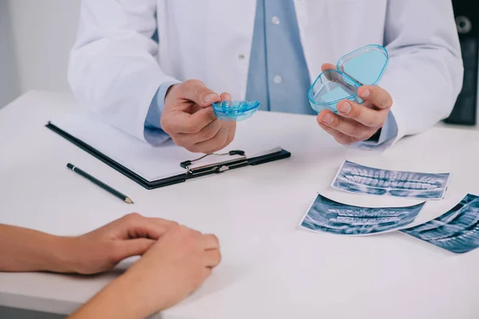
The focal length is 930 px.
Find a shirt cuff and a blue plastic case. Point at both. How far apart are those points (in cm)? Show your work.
Shirt cuff: at (156, 116), depth: about 150.4 cm
Blue plastic case: at (348, 77), depth: about 133.6 cm
Difference in the image plane: about 29.4 cm
Depth difference = 150.4 - 133.6 = 16.8 cm
Distance = sqrt(difference in the image plane^2 + depth difference^2) = sqrt(29.4^2 + 16.8^2) = 33.9 cm
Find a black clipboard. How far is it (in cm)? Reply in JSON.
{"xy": [184, 165], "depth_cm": 136.3}
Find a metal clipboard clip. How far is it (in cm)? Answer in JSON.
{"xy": [215, 165], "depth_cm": 136.7}
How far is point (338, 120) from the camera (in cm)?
133.0
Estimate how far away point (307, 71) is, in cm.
174.4
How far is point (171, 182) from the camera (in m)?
1.329
